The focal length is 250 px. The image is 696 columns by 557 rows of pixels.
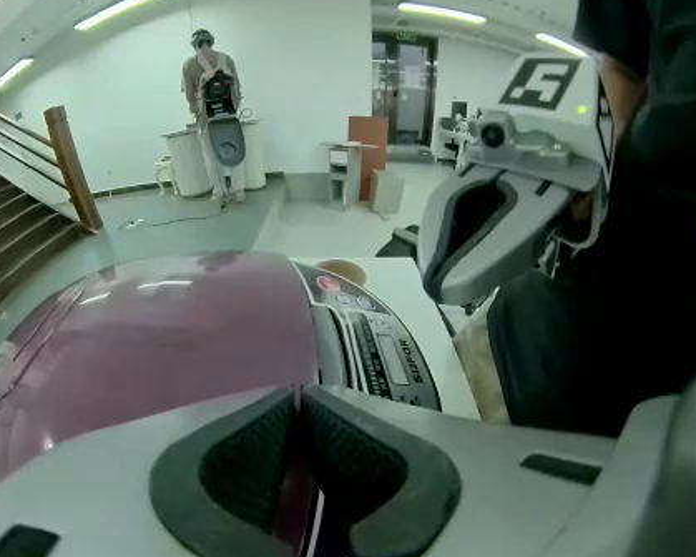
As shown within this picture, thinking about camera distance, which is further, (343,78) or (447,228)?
(343,78)

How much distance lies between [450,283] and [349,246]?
2020 millimetres

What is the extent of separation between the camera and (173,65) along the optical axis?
181.9 centimetres

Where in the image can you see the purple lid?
[155,345]

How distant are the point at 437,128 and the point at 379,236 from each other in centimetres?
380.8

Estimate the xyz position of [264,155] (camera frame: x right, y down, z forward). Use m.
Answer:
(-0.952, -1.488, 2.673)

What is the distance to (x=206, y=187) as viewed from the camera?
94.73 inches

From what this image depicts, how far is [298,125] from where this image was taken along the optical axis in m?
2.532

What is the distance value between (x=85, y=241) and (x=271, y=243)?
1.827 metres

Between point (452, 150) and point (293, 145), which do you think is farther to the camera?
point (452, 150)

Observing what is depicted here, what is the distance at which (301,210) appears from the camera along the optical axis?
8.776 ft

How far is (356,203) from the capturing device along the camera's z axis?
113.32 inches

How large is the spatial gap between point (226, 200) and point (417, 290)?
2.276 m

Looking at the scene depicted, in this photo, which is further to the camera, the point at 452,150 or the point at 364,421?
the point at 452,150

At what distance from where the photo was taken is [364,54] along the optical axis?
2.167 meters

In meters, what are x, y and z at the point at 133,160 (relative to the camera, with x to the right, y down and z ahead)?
(-2.792, -1.598, 2.344)

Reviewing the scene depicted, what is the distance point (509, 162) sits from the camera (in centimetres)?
16.3

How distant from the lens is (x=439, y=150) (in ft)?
16.007
